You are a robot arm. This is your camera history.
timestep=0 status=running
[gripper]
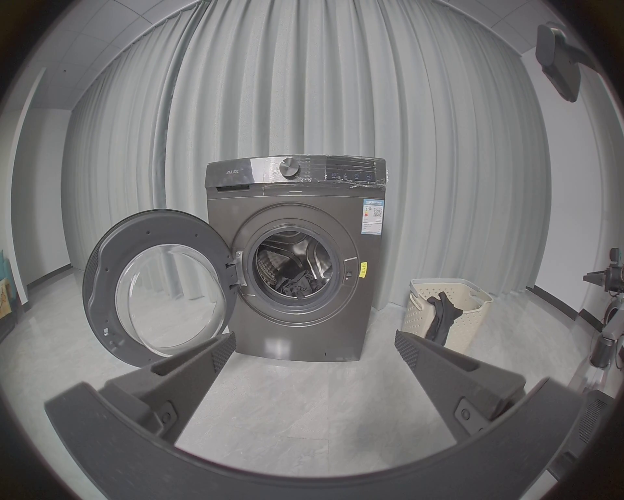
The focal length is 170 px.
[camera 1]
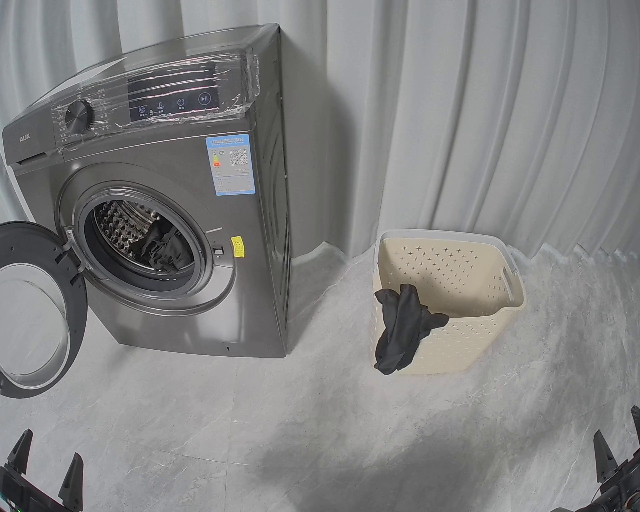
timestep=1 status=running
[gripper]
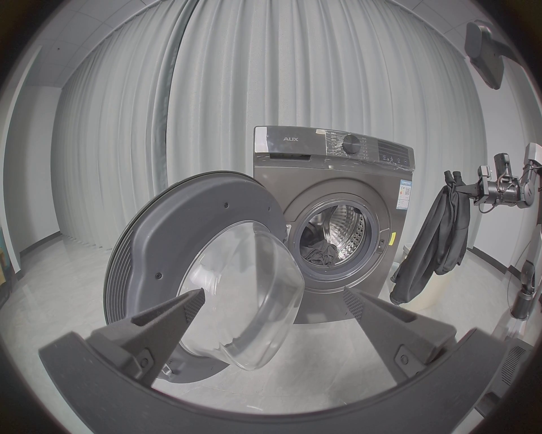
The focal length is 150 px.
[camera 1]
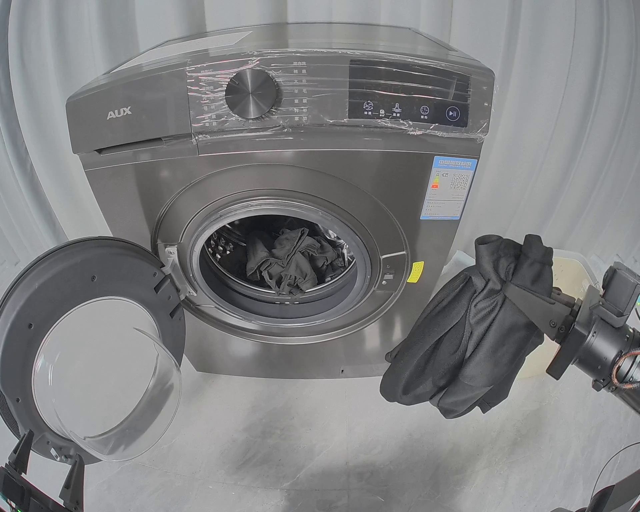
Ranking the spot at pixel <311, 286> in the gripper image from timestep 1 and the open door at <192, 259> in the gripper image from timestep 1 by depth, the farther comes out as the spot at pixel <311, 286> in the gripper image from timestep 1.
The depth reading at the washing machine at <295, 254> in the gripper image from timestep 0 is 0.862 meters.
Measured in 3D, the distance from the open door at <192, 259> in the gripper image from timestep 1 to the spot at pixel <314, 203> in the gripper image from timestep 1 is 0.390 meters.
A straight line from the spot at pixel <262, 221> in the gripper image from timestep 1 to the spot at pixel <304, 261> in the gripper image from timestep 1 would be 0.353 meters long.
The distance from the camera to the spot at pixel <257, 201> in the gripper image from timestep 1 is 0.280 meters.
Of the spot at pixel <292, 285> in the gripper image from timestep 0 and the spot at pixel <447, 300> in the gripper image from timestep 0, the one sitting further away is the spot at pixel <292, 285> in the gripper image from timestep 0.
